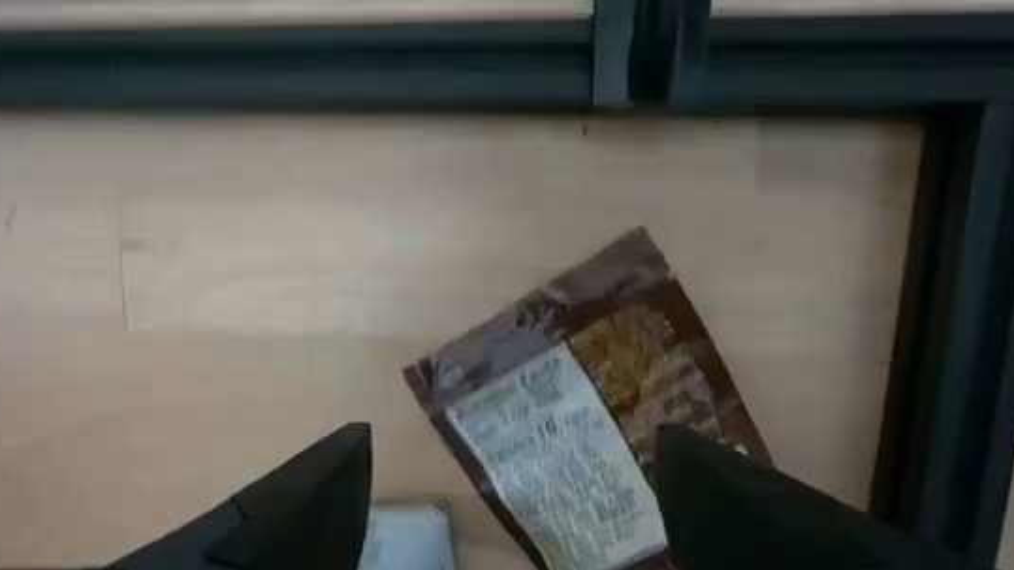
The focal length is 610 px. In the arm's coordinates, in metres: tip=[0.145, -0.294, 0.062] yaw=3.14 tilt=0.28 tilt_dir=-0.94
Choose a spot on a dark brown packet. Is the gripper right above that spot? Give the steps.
Dark brown packet: pixel (589, 448)
Where the gripper would land: (531, 376)
Gap right in the image ≈ 0.017 m
Gap up in the image ≈ -0.021 m
Image right, in the arm's axes = (cos(yaw), sin(yaw)) = (cos(3.14), sin(3.14)) = (-1.000, 0.002)
Image up, in the arm's axes = (-sin(yaw), cos(yaw)) = (-0.002, -1.000)
Move = gap right × image right + gap up × image up = 0.017 × (-1.000, 0.002) + (-0.021) × (-0.002, -1.000) = (-0.017, 0.021) m
Target = tip + move = (0.145, -0.294) + (-0.017, 0.021) = (0.128, -0.273) m
Length of the move = √((-0.017)² + 0.021²) = 0.027 m
Lined up (within 0.02 m)? 0.027 ≥ 0.02, so no
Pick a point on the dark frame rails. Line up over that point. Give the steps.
Dark frame rails: pixel (418, 59)
Where the gripper would land: (531, 376)
Gap right in the image ≈ -0.030 m
Gap up in the image ≈ 0.083 m
Image right, in the arm's axes = (cos(yaw), sin(yaw)) = (cos(3.14), sin(3.14)) = (-1.000, 0.002)
Image up, in the arm's axes = (-sin(yaw), cos(yaw)) = (-0.002, -1.000)
Move = gap right × image right + gap up × image up = -0.030 × (-1.000, 0.002) + 0.083 × (-0.002, -1.000) = (0.030, -0.083) m
Target = tip + move = (0.145, -0.294) + (0.030, -0.083) = (0.175, -0.377) m
Length of the move = √(0.030² + (-0.083)²) = 0.088 m
Lined up already (within 0.02 m)? 0.088 ≥ 0.02, so no
